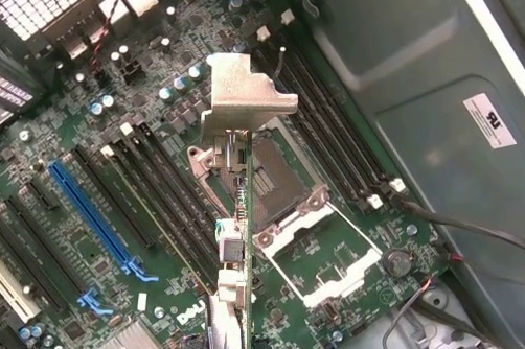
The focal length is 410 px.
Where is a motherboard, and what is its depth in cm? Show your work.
Position in the image: (81, 230)
Edges: (22, 339), (350, 100)
Size in pixels = √((350 − 22)² + (339 − 100)²) = 406 px
Real size ≈ 30.4 cm
Distance from the camera = focal length × real size / size in pixels = 410 × 30.4 / 406 = 30.7 cm
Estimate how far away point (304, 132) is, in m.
0.31
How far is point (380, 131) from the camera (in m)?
0.30
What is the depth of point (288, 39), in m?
0.30
